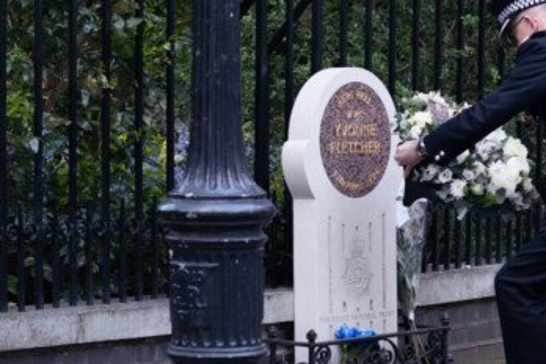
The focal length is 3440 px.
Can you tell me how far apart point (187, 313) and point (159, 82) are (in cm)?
347

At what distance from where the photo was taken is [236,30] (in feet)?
37.7

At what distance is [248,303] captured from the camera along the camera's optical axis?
11570 mm

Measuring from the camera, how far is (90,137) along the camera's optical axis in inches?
574

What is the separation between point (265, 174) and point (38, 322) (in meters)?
2.03

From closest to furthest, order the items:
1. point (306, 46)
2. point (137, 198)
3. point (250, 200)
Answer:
point (250, 200)
point (137, 198)
point (306, 46)

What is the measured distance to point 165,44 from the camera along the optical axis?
1437 centimetres

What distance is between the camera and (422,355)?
49.8 ft

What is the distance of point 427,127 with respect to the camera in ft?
47.5

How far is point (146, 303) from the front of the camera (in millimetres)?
13964

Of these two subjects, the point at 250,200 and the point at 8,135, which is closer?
the point at 250,200

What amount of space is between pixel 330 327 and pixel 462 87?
2.77m

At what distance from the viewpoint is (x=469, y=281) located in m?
16.4

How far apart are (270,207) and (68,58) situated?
2853 millimetres

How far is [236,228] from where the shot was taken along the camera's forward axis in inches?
453

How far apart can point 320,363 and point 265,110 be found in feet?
4.35

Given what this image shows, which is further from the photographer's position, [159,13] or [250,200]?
[159,13]

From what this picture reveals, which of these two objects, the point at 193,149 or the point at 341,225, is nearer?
the point at 193,149

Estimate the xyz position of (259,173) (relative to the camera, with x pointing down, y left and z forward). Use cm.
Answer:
(-4, 6, 1490)

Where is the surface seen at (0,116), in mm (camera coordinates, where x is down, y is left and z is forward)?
(-250, 1046, 13257)

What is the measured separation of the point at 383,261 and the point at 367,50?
4.20 feet

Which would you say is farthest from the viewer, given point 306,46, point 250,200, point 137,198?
point 306,46

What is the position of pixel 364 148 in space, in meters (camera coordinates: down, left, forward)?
(-0.14, -0.39, 14.47)
